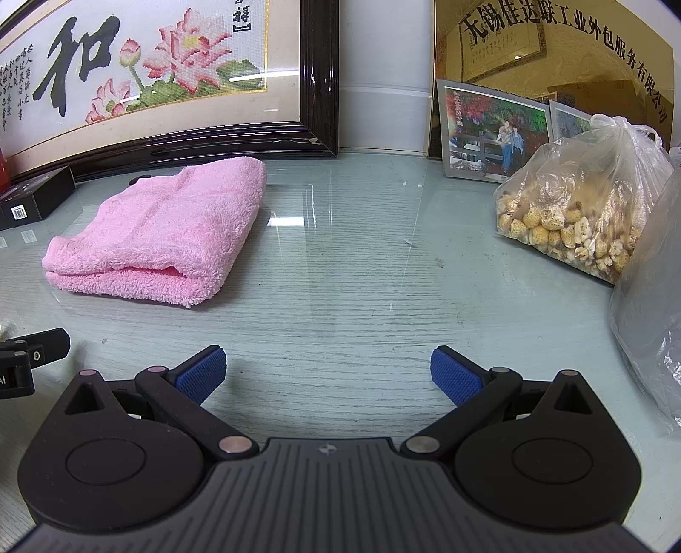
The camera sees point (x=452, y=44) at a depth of 32 centimeters.
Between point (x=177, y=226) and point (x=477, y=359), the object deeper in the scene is point (x=177, y=226).
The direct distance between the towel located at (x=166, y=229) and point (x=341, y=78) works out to 34 centimeters.
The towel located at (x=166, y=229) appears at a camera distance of 20 centimeters.
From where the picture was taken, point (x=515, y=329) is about 17 centimeters away.
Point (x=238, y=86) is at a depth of 35 centimeters.
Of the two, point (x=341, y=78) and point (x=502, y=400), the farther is point (x=341, y=78).
